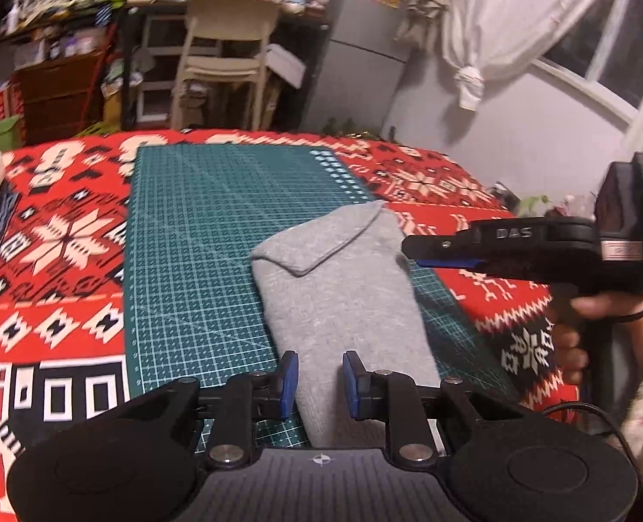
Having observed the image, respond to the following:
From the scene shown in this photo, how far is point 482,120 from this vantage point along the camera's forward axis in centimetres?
129.5

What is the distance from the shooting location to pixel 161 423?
62 millimetres

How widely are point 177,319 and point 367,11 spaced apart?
170.3 cm

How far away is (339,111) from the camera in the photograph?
165.8 cm

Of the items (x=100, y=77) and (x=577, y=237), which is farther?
(x=100, y=77)

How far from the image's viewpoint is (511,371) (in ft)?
0.857

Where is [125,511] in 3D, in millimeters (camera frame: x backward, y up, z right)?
(-35, -42, -34)

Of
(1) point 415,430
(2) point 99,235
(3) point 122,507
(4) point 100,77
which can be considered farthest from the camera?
(4) point 100,77

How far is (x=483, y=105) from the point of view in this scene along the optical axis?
1267 mm

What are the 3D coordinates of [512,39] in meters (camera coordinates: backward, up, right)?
(-0.947, 0.967, 0.807)

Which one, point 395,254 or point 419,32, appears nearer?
point 395,254

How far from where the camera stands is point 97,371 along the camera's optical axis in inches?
6.45

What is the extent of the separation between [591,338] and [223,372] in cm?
23.8

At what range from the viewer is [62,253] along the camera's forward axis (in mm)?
219

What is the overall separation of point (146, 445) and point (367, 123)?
1966 millimetres

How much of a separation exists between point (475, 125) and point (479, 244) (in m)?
1.488

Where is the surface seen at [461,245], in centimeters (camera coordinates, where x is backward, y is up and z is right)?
(-19.7, 1.1, 9.2)

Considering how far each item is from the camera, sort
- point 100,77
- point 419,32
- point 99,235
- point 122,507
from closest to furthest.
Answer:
point 122,507 → point 99,235 → point 100,77 → point 419,32

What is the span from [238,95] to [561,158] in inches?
59.81

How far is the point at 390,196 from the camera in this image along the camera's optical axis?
1.454 ft

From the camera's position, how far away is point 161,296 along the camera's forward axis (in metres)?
0.221

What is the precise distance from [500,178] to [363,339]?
1.411 metres

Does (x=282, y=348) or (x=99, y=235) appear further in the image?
(x=99, y=235)
